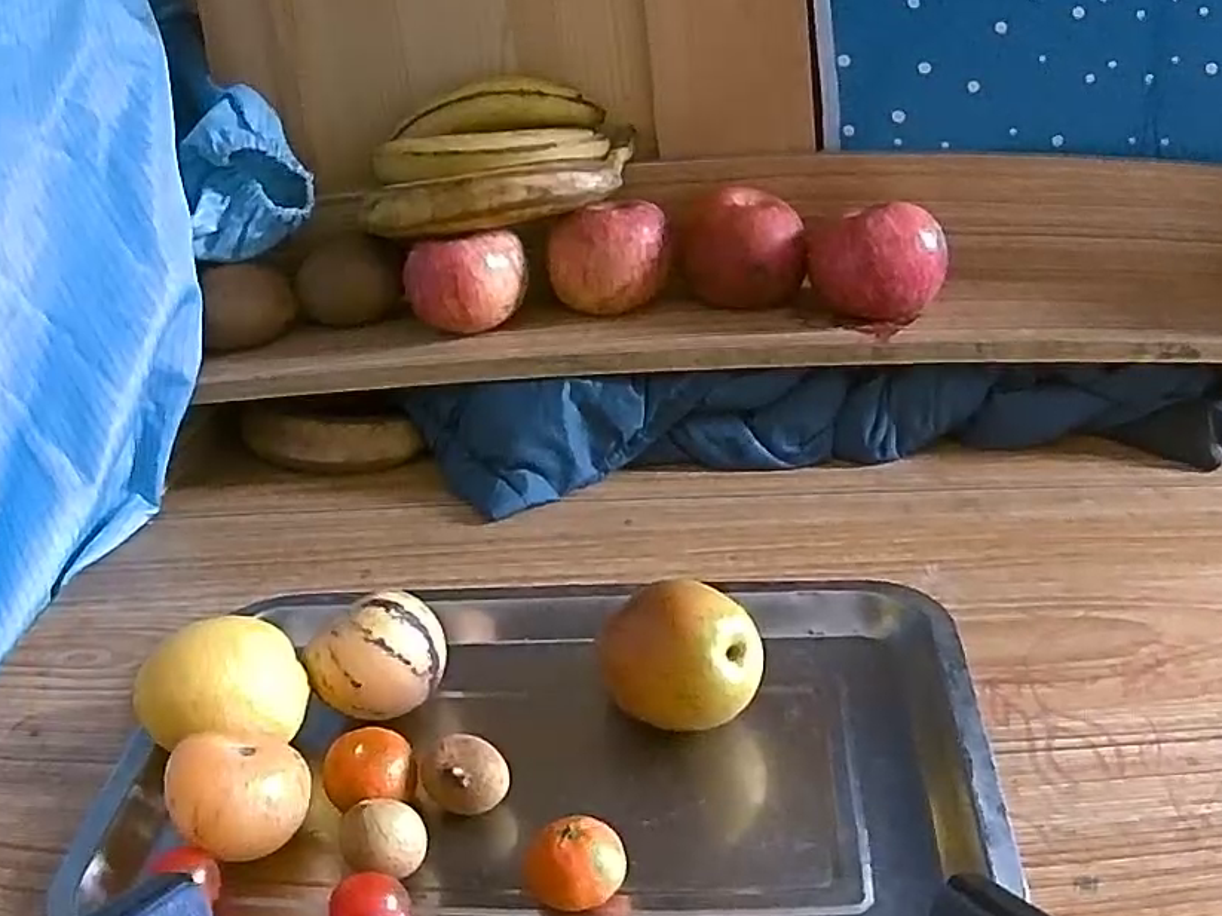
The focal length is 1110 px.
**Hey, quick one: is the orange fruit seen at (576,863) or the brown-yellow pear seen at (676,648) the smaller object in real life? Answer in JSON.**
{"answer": "orange fruit"}

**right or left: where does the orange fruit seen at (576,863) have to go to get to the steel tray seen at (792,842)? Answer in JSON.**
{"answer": "right"}

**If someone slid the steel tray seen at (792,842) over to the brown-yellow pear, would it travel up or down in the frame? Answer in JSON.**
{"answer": "up"}

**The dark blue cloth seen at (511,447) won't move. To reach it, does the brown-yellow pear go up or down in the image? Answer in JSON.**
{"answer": "up"}

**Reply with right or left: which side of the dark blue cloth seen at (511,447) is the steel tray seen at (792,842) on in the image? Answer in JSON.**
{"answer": "right"}

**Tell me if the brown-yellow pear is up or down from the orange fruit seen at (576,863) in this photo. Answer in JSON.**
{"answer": "up"}

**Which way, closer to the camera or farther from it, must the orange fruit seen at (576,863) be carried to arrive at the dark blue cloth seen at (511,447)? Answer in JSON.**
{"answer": "farther"}

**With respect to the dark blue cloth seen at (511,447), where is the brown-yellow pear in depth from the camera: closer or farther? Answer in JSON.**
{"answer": "closer"}

